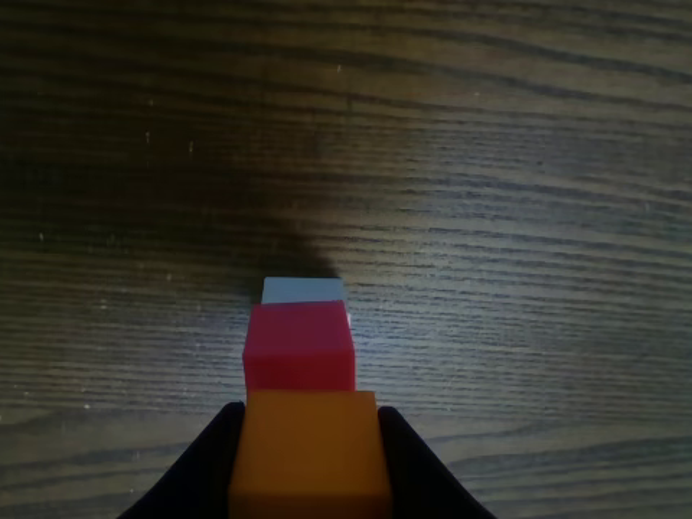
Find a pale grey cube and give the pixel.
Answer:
(303, 293)

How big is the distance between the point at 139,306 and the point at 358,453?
10.6cm

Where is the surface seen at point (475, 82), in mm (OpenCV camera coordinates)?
(38, -53, 143)

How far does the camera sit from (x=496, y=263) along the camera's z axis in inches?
6.38

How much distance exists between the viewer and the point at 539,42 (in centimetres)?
14.1

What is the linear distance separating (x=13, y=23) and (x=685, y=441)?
276 millimetres

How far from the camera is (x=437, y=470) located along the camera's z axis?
0.215 ft

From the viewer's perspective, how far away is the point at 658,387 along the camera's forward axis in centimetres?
18.6

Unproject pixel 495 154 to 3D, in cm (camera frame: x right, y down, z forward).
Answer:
(4.6, -3.3, 15.0)

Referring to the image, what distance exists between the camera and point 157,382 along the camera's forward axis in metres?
0.161

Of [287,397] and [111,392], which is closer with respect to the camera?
[287,397]

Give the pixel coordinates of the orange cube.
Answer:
[312,460]

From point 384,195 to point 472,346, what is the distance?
0.065 meters

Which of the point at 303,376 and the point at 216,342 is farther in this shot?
the point at 216,342

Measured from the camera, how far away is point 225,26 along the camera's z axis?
12.9 centimetres

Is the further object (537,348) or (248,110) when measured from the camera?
(537,348)

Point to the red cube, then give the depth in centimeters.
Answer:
(300, 351), 10.5 centimeters

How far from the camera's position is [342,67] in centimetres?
13.6

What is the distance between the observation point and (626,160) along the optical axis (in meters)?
0.156

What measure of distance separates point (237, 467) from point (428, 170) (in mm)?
108
